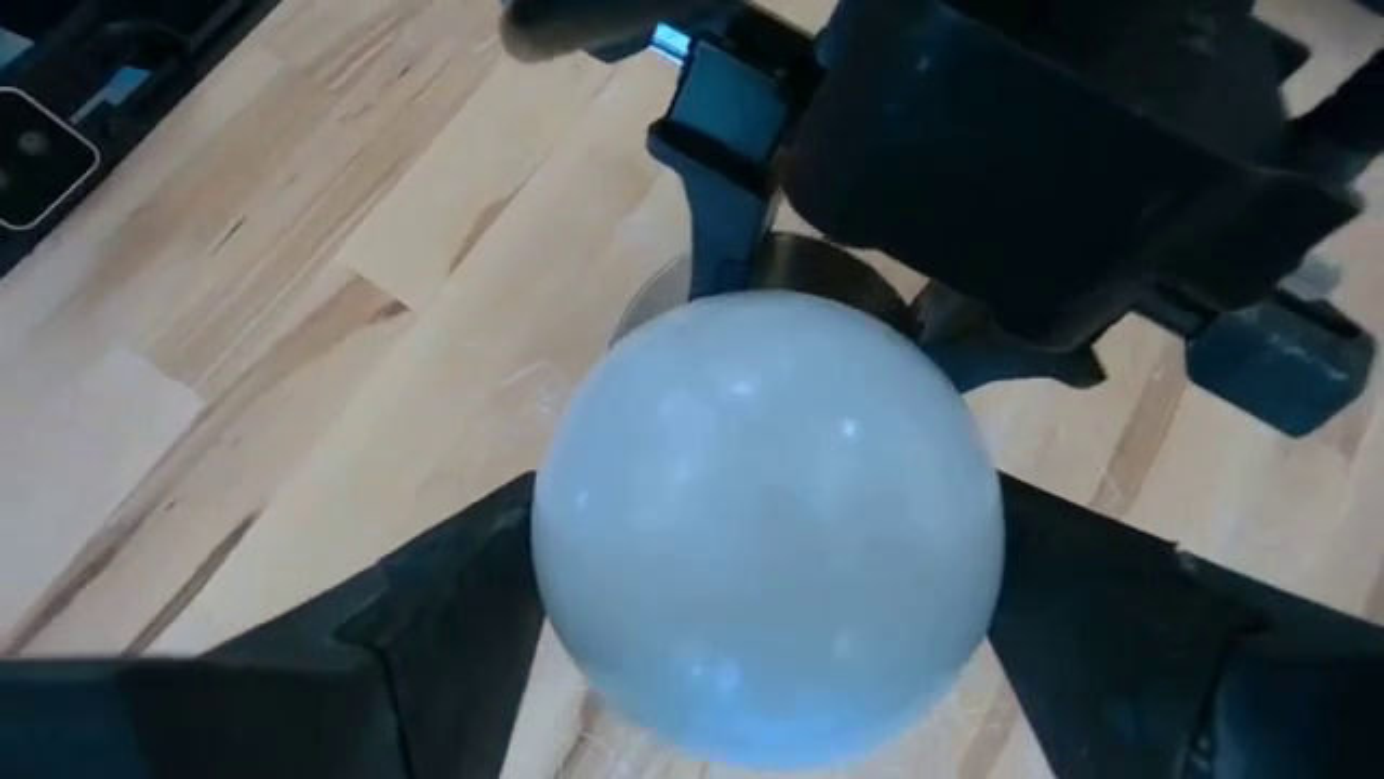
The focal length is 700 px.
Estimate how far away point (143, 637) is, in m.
0.242
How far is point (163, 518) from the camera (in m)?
0.252
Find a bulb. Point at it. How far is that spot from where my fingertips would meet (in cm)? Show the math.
Where the fingertips would meet: at (762, 511), depth ≈ 10.9 cm
Bulb: at (770, 522), depth ≈ 7.7 cm
Forward = object depth - fingertip depth = 7.7 - 10.9 = -3.2 cm
Right of the fingertips ≈ -0.2 cm
Down from the fingertips ≈ -0.4 cm
Straight-line distance = √(forward² + right² + down²) = √((-3.2)² + (-0.2)² + (-0.4)²) = 3.2 cm
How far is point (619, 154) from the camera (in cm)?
29.9
